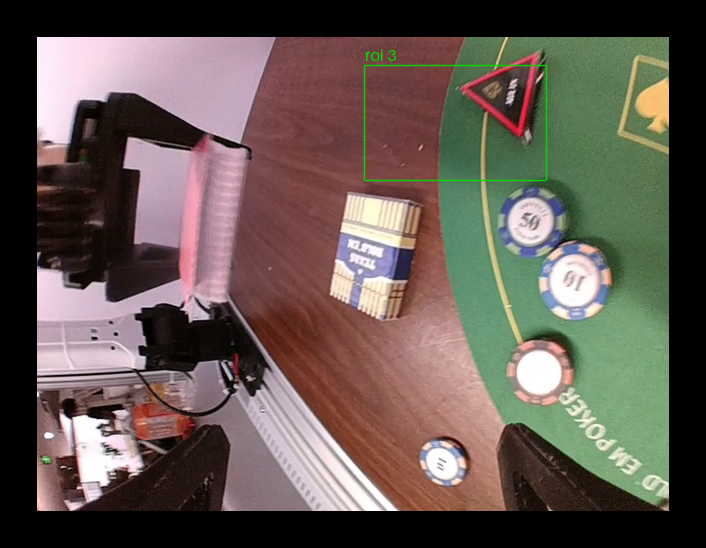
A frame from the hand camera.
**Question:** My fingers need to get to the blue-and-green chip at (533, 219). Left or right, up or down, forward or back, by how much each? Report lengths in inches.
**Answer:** 3.7 to the right, 1.8 up, 4.0 forward

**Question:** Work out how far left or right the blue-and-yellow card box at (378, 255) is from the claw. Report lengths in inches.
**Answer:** 0.5 to the right

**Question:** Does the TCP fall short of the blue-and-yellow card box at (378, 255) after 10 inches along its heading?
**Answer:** No.

